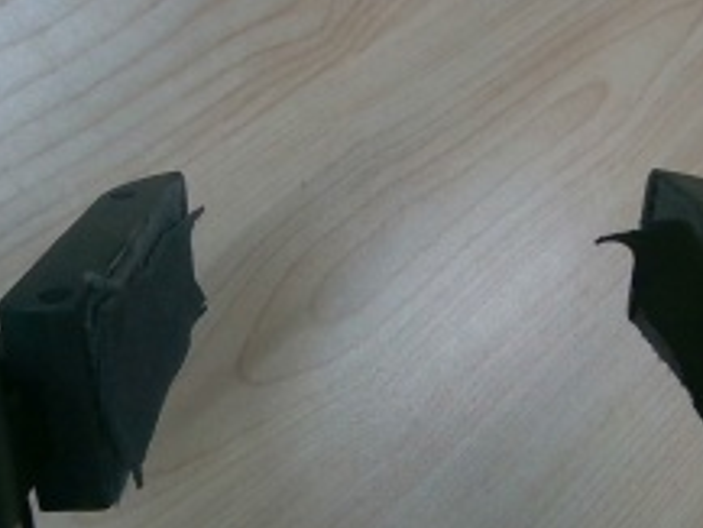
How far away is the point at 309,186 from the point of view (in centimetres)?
17.0

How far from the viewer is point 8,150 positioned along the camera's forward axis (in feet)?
0.506

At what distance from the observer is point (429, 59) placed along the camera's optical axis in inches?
7.09

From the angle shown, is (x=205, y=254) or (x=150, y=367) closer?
(x=150, y=367)

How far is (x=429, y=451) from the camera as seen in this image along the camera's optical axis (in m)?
0.172

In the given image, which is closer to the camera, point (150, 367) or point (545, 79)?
point (150, 367)

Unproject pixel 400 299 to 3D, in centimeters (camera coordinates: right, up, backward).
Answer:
(1.2, -0.9, -17.3)

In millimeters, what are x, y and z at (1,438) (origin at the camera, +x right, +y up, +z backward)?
(-31, -15, -63)

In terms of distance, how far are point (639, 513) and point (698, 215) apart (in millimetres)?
122

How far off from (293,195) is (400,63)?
45mm

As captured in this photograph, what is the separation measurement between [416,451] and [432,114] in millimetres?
84

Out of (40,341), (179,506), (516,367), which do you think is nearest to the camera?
(40,341)

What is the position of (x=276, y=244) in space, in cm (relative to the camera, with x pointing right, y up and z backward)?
(-1.8, 0.5, -16.7)

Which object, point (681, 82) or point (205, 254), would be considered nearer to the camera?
point (205, 254)

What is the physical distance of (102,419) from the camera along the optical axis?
0.250 feet

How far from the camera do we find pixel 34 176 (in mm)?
155

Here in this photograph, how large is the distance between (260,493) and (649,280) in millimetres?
100

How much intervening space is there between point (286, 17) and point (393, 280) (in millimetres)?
70

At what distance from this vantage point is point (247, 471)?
161 mm

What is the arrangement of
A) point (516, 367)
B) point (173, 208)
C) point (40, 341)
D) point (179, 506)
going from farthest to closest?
point (516, 367)
point (179, 506)
point (173, 208)
point (40, 341)

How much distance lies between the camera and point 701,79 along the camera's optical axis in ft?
0.660

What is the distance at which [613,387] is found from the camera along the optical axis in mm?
186

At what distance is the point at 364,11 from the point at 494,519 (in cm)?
13.1
